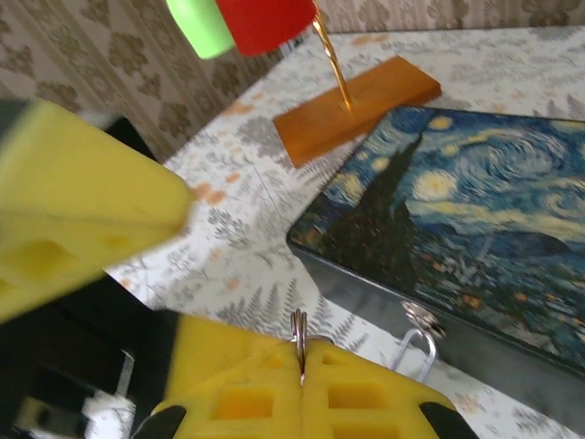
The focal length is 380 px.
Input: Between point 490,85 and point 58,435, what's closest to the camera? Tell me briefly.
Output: Point 58,435, I think.
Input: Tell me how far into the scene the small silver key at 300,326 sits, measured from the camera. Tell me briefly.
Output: Around 9.4 centimeters.
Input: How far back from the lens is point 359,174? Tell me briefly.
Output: Depth: 31.1 centimeters.
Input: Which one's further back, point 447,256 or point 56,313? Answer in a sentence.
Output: Point 447,256, it's more distant.
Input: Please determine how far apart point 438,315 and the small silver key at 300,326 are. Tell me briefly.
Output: Looks like 14.5 centimeters.
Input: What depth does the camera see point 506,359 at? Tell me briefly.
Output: Maybe 20.1 centimeters.
